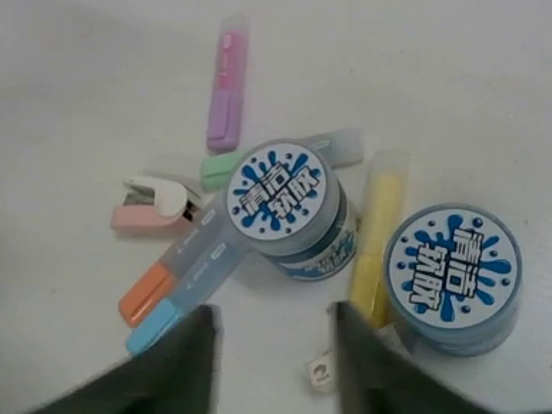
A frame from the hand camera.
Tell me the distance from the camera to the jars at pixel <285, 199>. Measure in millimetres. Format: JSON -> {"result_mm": 305}
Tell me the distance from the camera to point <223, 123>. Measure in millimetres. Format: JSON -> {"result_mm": 410}
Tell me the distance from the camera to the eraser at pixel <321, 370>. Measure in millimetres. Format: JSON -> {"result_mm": 330}
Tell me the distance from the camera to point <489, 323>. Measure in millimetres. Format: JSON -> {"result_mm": 243}
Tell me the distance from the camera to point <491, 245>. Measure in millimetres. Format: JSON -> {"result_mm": 255}
